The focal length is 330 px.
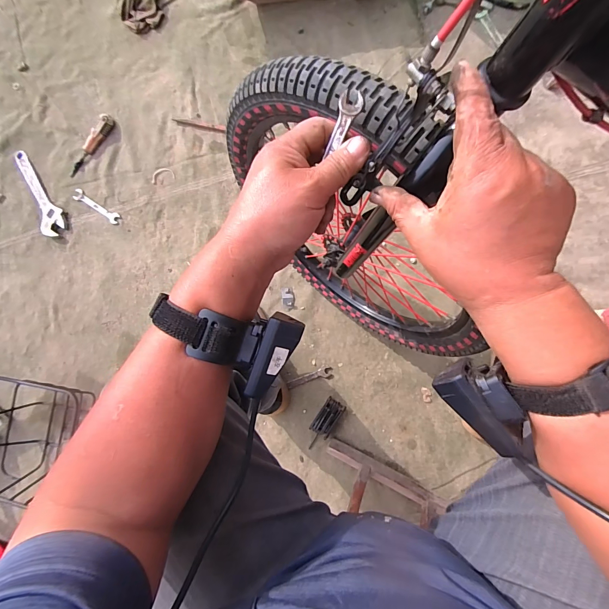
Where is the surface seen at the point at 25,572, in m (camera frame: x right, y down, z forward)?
(-0.147, 0.141, 0.174)

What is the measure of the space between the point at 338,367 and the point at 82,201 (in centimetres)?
76.1

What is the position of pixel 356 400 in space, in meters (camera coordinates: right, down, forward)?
(0.116, 0.215, 0.741)

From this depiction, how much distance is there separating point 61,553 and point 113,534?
0.027m

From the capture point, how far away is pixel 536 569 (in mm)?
278

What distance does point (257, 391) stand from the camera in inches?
10.61

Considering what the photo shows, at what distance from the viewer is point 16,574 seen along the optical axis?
0.175m

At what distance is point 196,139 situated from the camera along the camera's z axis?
82.8 centimetres

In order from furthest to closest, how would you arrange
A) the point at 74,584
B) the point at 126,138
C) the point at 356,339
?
the point at 126,138
the point at 356,339
the point at 74,584

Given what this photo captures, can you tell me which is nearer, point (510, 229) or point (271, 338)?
point (510, 229)

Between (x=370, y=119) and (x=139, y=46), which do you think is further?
(x=139, y=46)

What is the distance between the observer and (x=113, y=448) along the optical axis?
0.708ft

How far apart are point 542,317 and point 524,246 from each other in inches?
1.76

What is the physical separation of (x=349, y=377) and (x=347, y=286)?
0.207m

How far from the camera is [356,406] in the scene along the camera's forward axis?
2.430ft

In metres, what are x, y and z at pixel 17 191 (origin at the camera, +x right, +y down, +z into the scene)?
(-0.742, -0.292, 0.857)

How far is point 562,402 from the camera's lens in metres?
0.204

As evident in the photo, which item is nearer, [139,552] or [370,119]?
[139,552]

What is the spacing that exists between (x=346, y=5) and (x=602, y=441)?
100.4 centimetres

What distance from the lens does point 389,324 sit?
2.102 feet

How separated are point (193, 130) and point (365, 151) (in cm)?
73.7

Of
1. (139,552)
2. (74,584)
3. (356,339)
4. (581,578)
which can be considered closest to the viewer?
(74,584)

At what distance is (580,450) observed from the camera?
20.4 cm
